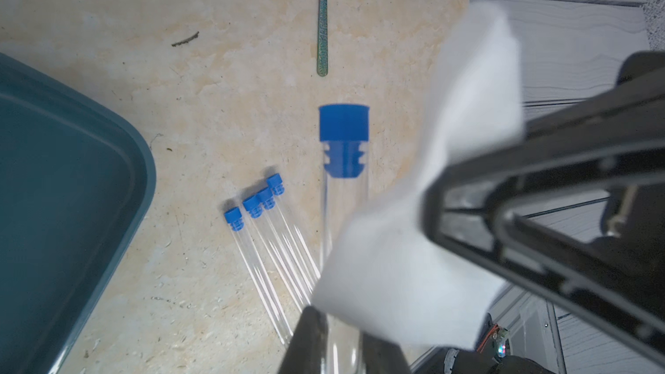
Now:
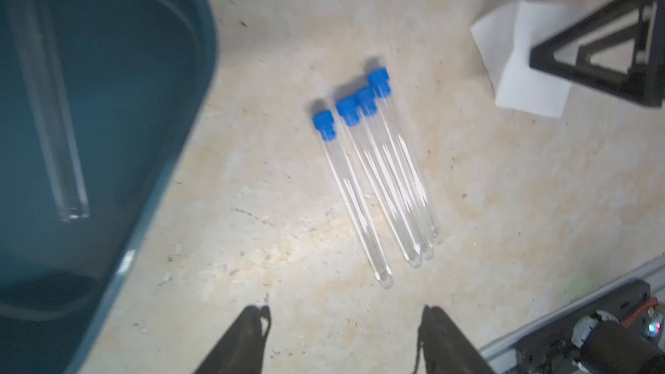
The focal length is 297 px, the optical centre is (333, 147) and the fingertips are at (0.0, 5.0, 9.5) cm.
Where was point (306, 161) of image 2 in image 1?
[219, 249]
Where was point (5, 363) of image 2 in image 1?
out of view
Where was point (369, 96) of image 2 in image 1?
[268, 194]
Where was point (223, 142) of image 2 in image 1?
[148, 240]
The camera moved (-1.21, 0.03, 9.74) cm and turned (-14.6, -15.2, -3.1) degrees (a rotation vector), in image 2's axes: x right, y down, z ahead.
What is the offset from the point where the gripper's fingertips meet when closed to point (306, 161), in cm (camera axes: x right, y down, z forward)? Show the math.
Match in image 1: (219, 249)
Lens distortion: small
Without the rotation = (219, 249) rotated by (14.6, 15.2, 3.1) degrees = (304, 162)
Shift in x = 304 − 306 = -2 px, too small to triangulate
Estimated depth ≈ 23.3 cm
Right of the camera = (x − centre x) × depth / focal length = (306 − 333) × 23.3 / 297 = -2.1 cm
Down from the camera = (y − centre y) × depth / focal length = (161 − 147) × 23.3 / 297 = 1.1 cm
From the fingertips = (right, down, depth) − fingertips = (-2.1, 1.1, 23.3) − (0.0, 5.0, 9.5) = (-2.1, -3.9, 13.8) cm
Is that point where the fingertips would close? no
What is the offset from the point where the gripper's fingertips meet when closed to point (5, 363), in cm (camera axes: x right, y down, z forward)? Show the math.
Match in image 1: out of view, so can't triangulate
Estimated depth ≈ 18.0 cm
Right of the camera ≈ -20.1 cm
Down from the camera ≈ 12.2 cm
From the fingertips = (right, down, depth) − fingertips = (-20.1, 12.2, 18.0) − (0.0, 5.0, 9.5) = (-20.1, 7.2, 8.5) cm
Is that point where the fingertips would close? no
